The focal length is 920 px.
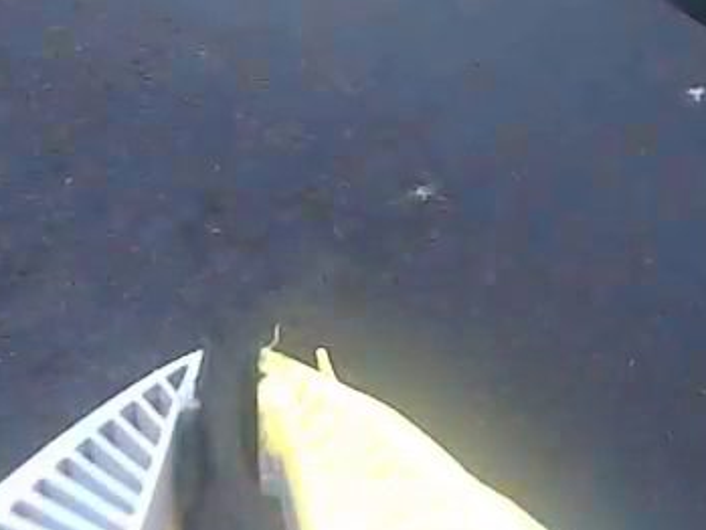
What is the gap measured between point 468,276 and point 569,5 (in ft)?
0.566

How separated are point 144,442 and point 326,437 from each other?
0.070 ft

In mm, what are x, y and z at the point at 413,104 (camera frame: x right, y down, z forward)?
(21, -55, 313)

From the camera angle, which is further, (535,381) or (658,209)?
(658,209)

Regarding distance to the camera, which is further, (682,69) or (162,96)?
(682,69)

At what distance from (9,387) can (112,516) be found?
0.415ft

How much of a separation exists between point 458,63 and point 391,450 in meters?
0.250

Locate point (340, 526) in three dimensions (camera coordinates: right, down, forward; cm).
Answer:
(-0.1, 2.7, 9.6)

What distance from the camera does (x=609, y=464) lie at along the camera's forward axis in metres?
0.246

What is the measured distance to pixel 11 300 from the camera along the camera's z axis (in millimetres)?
223

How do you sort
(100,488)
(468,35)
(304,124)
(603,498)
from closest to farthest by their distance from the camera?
(100,488) → (603,498) → (304,124) → (468,35)

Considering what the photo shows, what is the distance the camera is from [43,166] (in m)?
0.250

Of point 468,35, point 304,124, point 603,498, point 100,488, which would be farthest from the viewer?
point 468,35

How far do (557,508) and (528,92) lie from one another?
0.533ft

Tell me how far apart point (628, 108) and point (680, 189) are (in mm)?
42

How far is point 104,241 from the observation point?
24.1 cm

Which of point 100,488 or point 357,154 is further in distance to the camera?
point 357,154

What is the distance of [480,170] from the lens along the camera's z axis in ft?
0.984

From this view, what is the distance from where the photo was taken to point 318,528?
96 millimetres

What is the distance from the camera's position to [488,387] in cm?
24.9

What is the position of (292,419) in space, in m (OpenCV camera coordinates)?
(-0.008, 0.019, 0.116)

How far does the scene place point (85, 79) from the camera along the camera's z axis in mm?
276

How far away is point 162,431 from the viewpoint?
0.362 feet
